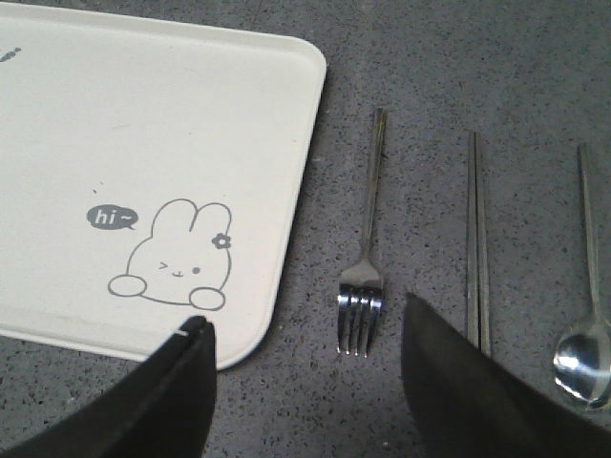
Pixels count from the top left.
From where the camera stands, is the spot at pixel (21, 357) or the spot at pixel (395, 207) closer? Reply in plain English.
Looking at the spot at pixel (21, 357) and the spot at pixel (395, 207), the camera sits closer to the spot at pixel (21, 357).
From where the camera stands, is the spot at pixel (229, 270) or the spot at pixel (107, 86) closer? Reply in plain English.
Looking at the spot at pixel (229, 270) and the spot at pixel (107, 86), the camera sits closer to the spot at pixel (229, 270).
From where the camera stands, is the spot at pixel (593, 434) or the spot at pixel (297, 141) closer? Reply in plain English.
Looking at the spot at pixel (593, 434) and the spot at pixel (297, 141), the camera sits closer to the spot at pixel (593, 434).
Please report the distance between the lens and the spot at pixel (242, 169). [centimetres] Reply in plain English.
The estimated depth of the spot at pixel (242, 169) from the camera is 32 cm.
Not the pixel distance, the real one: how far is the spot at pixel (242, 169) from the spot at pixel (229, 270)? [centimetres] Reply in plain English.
The real-world distance between the spot at pixel (242, 169) and the spot at pixel (229, 270) is approximately 8 cm.
